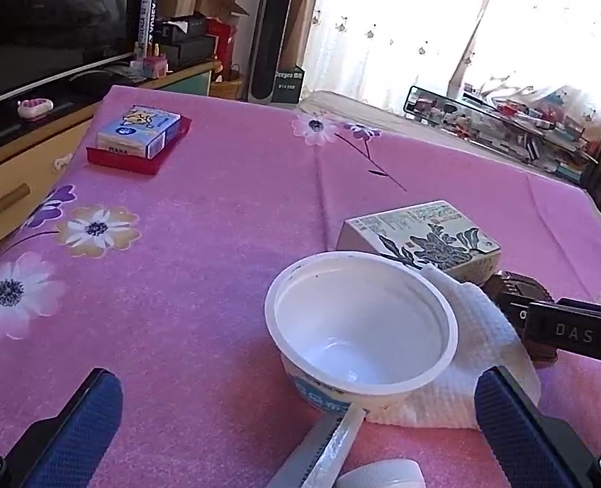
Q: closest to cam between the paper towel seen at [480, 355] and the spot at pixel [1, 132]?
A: The paper towel seen at [480, 355].
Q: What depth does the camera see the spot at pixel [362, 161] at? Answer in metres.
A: About 0.45 metres.
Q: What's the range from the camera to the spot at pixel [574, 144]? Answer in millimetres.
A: About 2248 millimetres.
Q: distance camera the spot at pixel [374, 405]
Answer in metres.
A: About 0.18 metres.
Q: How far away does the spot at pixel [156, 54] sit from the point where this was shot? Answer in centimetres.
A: About 170 centimetres.
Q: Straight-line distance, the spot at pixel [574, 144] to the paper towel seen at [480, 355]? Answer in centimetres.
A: About 267 centimetres.
